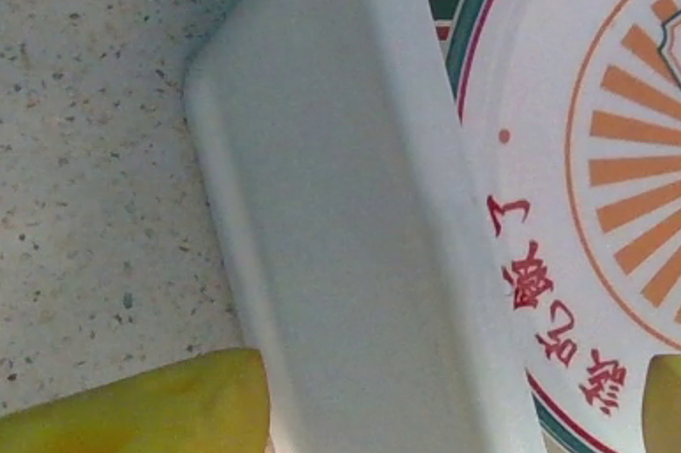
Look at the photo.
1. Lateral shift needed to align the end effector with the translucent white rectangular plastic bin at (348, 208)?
1 inch left.
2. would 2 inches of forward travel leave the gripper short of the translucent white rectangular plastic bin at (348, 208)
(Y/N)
Y.
